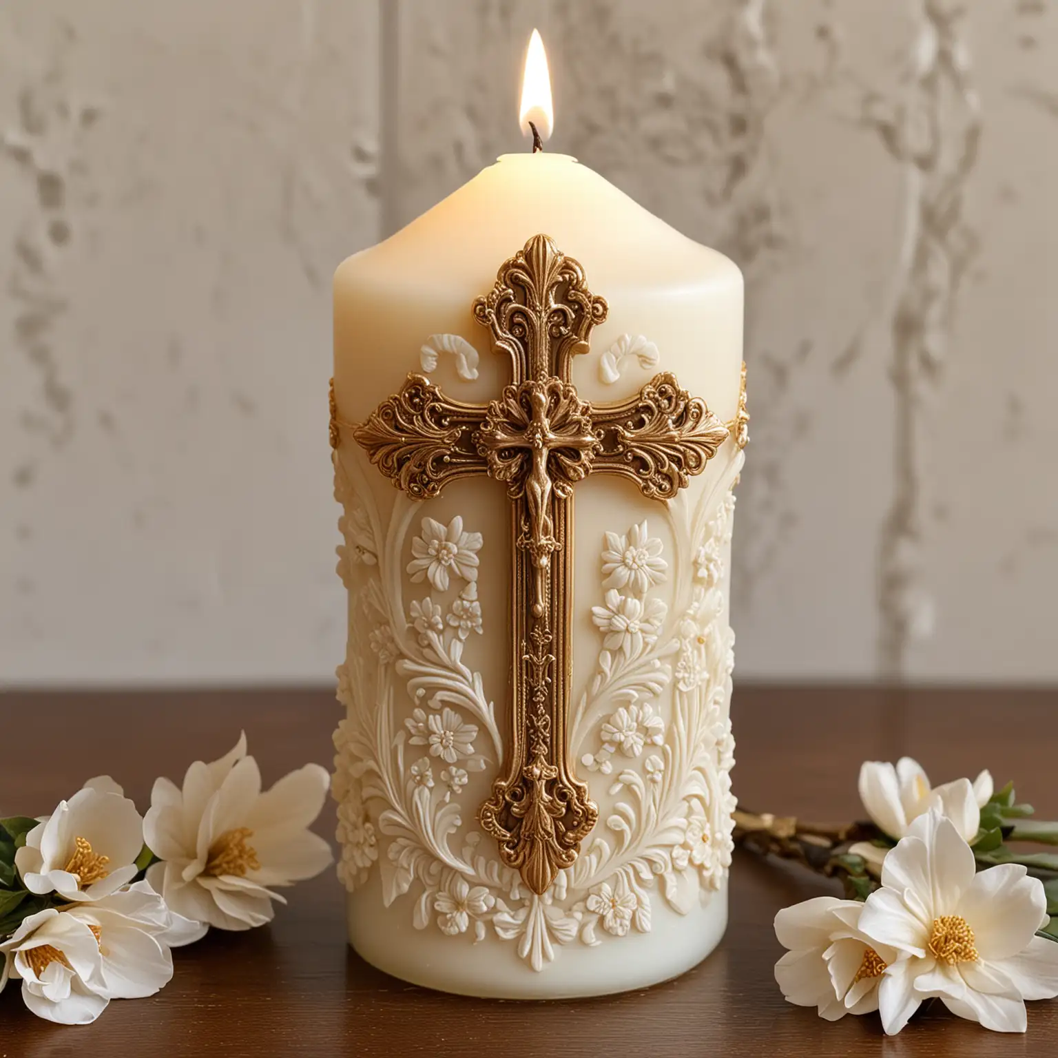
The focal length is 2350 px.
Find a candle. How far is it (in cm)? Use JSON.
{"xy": [538, 585], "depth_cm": 41.9}
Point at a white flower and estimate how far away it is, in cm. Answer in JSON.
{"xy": [233, 838], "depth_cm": 46.2}
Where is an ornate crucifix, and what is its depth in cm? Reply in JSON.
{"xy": [543, 510], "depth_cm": 41.6}
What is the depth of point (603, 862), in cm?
43.1
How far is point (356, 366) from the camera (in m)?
0.431
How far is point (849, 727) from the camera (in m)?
0.600
